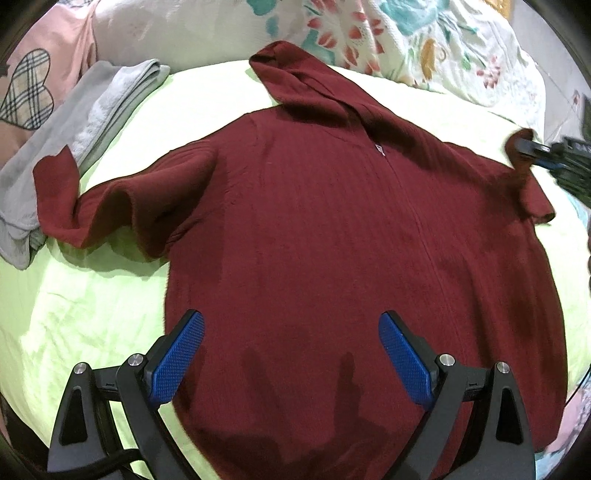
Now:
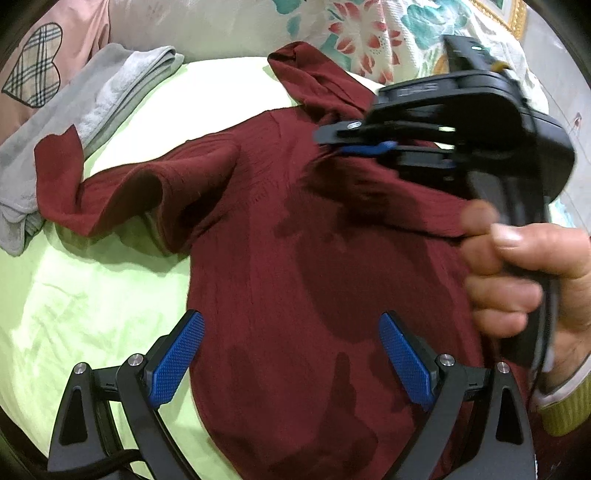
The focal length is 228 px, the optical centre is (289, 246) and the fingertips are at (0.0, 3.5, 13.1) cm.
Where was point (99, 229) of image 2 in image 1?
[90, 241]
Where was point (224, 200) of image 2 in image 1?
[201, 205]
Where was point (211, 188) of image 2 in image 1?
[182, 196]
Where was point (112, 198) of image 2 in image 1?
[97, 212]
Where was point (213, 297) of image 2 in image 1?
[188, 299]
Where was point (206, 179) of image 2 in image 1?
[178, 188]
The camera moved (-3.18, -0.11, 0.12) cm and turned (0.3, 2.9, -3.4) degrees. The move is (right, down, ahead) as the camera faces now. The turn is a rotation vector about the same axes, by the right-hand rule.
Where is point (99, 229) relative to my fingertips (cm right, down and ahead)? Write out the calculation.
Same point in image 1: (90, 241)
Lens distortion: too large to triangulate
Estimated depth ≈ 13.4 cm
Right of the camera ≈ -15.2 cm
Down from the camera ≈ -1.4 cm
From the fingertips = (right, down, depth) − fingertips = (-15.2, -1.4, 13.4) − (0.0, 3.5, 13.1) = (-15.2, -4.9, 0.3) cm
Would the fingertips close on that exact spot? no
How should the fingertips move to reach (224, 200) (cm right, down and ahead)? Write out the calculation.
Same point in image 1: (201, 205)
Lens distortion: too large to triangulate
Estimated depth ≈ 18.9 cm
Right of the camera ≈ -5.6 cm
Down from the camera ≈ -4.0 cm
From the fingertips = (right, down, depth) − fingertips = (-5.6, -4.0, 18.9) − (0.0, 3.5, 13.1) = (-5.6, -7.5, 5.8) cm
Would the fingertips close on that exact spot? no
